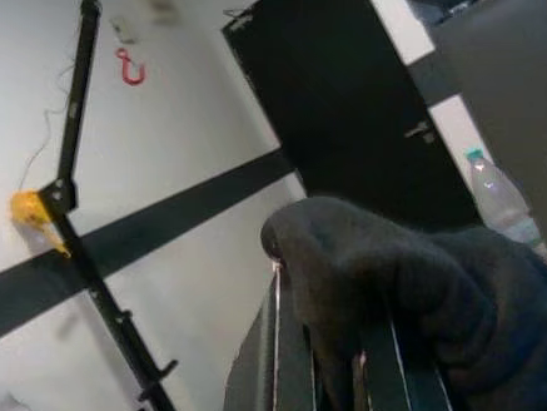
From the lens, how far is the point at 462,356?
0.08 metres

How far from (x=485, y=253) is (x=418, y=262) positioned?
1.7 cm

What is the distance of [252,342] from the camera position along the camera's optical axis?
8.2cm

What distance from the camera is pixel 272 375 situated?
0.07 m

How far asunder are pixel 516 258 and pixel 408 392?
1.26 inches

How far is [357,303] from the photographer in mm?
75

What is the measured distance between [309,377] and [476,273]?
3.4 cm

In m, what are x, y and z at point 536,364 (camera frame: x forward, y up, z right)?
(0.076, -0.024, 0.039)

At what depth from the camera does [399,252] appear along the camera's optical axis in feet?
0.25

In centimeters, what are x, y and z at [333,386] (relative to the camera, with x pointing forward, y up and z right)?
(7.3, -2.5, 0.8)

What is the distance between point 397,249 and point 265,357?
2.5 centimetres

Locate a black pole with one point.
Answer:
(66, 193)

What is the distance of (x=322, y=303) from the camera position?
0.247ft

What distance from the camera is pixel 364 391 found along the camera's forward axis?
0.07 meters

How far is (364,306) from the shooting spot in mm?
76
